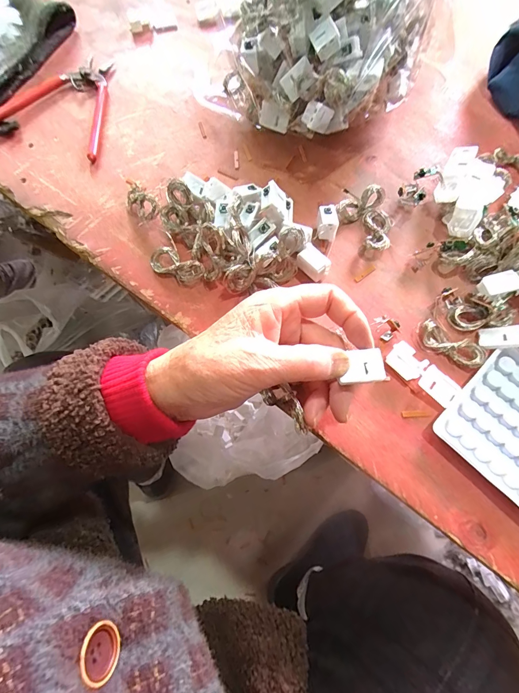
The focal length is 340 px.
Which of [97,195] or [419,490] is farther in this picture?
[97,195]

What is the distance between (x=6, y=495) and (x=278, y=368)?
0.698 feet

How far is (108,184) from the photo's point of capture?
1.073 feet

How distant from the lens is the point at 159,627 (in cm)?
18.5

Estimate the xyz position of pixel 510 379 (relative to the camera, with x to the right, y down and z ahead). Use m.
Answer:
(0.184, 0.024, 0.250)

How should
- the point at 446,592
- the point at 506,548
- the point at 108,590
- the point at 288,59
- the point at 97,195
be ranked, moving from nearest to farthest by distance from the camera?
1. the point at 108,590
2. the point at 506,548
3. the point at 446,592
4. the point at 288,59
5. the point at 97,195

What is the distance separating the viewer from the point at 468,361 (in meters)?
0.26

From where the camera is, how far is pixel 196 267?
280 millimetres

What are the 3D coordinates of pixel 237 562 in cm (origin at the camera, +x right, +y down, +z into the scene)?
(-4.3, 42.7, 67.4)

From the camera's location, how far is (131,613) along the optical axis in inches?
7.05

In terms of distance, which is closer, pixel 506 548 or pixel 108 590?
pixel 108 590

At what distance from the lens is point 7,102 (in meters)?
0.36

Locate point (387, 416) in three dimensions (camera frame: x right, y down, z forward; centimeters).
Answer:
(9.3, 5.1, 24.7)

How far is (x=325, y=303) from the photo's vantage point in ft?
0.69

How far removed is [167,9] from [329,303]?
19.82 inches

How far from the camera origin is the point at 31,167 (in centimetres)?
33.4

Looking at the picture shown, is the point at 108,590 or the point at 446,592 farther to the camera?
the point at 446,592

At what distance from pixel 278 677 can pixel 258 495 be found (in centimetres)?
45.7

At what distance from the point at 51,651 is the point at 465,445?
0.25 metres

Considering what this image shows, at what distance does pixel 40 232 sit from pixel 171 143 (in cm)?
46.1

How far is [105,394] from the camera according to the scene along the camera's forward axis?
0.21 m

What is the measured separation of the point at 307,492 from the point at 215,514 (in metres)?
0.20

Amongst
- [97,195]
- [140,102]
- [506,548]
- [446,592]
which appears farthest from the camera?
[140,102]
